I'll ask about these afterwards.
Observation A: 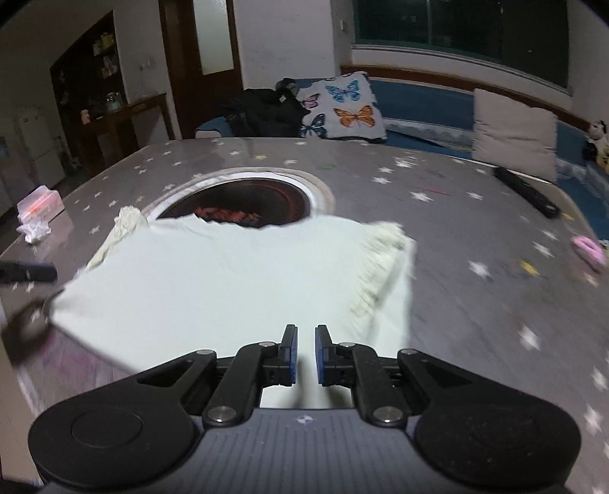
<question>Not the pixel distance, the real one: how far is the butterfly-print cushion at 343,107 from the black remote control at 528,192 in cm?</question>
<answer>Estimated: 136.7 centimetres.</answer>
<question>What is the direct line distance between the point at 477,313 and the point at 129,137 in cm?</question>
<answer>~364.3 centimetres</answer>
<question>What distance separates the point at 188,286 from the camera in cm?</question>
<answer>About 27.5 centimetres.</answer>
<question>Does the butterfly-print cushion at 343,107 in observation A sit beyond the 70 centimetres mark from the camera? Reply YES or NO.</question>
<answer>YES</answer>
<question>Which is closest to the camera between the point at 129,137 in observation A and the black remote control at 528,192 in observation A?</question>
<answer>The black remote control at 528,192 in observation A, by the look of it.</answer>
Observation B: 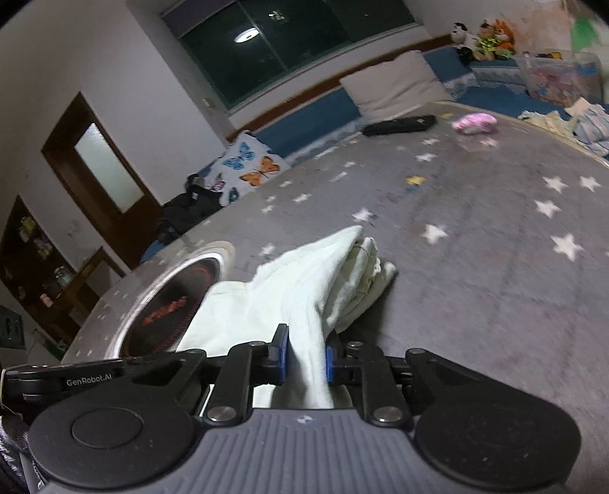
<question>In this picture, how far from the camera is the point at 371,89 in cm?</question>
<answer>About 147.8 centimetres.</answer>
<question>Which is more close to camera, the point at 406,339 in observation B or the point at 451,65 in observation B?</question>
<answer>The point at 406,339 in observation B is the nearer one.</answer>
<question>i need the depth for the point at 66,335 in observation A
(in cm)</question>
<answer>Looks like 22.7 centimetres.</answer>
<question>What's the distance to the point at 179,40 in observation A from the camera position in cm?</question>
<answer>Its depth is about 191.8 centimetres.</answer>
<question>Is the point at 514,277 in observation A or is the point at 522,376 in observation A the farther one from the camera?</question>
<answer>Looks like the point at 514,277 in observation A.</answer>
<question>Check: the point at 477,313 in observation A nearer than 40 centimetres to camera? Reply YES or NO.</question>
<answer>YES</answer>
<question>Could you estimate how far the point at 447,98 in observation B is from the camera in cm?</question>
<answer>Around 137.0 centimetres.</answer>
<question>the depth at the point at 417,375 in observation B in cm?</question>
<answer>That's 7.0 centimetres.</answer>
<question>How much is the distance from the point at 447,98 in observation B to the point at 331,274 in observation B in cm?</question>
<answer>About 181.1 centimetres.</answer>
